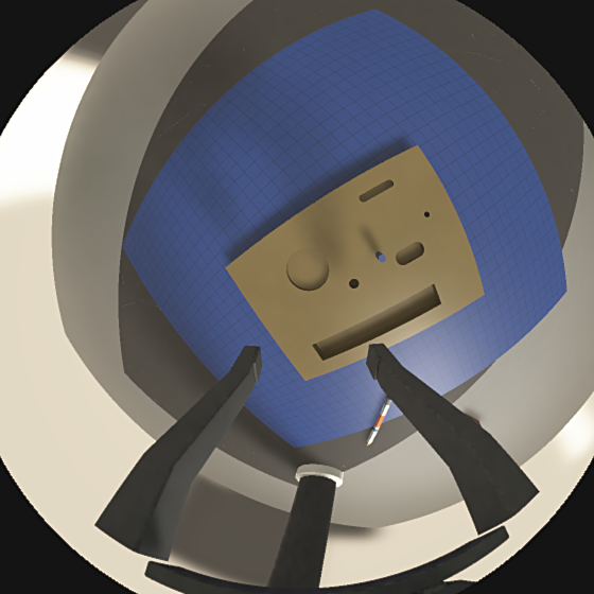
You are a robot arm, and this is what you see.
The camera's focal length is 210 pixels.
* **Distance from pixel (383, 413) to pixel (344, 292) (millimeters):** 161
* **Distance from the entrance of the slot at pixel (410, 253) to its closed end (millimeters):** 6
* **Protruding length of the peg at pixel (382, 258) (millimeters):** 18
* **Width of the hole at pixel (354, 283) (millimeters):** 8
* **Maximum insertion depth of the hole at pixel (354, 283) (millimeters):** 8
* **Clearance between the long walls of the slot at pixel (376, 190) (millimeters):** 7
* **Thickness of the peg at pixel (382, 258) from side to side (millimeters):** 5
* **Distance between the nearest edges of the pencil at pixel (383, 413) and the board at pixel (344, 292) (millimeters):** 70
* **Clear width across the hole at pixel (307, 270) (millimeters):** 36
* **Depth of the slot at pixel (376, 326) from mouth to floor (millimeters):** 10
